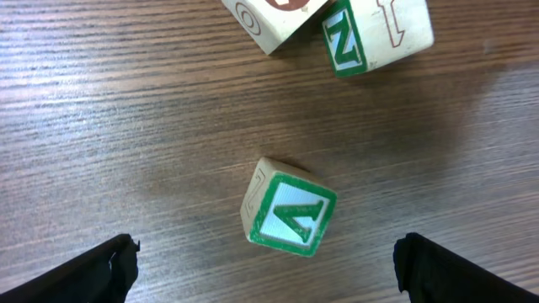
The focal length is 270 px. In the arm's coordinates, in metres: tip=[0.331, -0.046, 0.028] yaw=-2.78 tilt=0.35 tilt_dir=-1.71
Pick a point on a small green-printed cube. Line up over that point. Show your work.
Small green-printed cube: at (376, 30)
Spot straight below the gripper: (262, 232)
Gap right in the image ≈ 0.042 m
Gap up in the image ≈ 0.078 m
Image right, in the arm's axes = (cos(yaw), sin(yaw)) = (cos(-2.78), sin(-2.78)) = (-0.935, -0.354)
Image up, in the arm's axes = (-sin(yaw), cos(yaw)) = (0.354, -0.935)
Move = gap right * image right + gap up * image up = 0.042 * (-0.935, -0.354) + 0.078 * (0.354, -0.935) = (-0.012, -0.088) m
New position = tip + move = (0.331, -0.046) + (-0.012, -0.088) = (0.319, -0.134) m
Length of the move = sqrt((-0.012)^2 + (-0.088)^2) = 0.089 m
Already lined up (within 0.02 m)? 0.089 >= 0.02, so no
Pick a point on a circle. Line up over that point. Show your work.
Circle: at (246, 16)
Spot straight below the gripper: (262, 232)
Gap right in the image ≈ -0.005 m
Gap up in the image ≈ 0.083 m
Image right, in the arm's axes = (cos(yaw), sin(yaw)) = (cos(-2.78), sin(-2.78)) = (-0.935, -0.354)
Image up, in the arm's axes = (-sin(yaw), cos(yaw)) = (0.354, -0.935)
Move = gap right * image right + gap up * image up = -0.005 * (-0.935, -0.354) + 0.083 * (0.354, -0.935) = (0.034, -0.076) m
New position = tip + move = (0.331, -0.046) + (0.034, -0.076) = (0.365, -0.122) m
Length of the move = sqrt(0.034^2 + (-0.076)^2) = 0.083 m
Already lined up (within 0.02 m)? 0.083 >= 0.02, so no
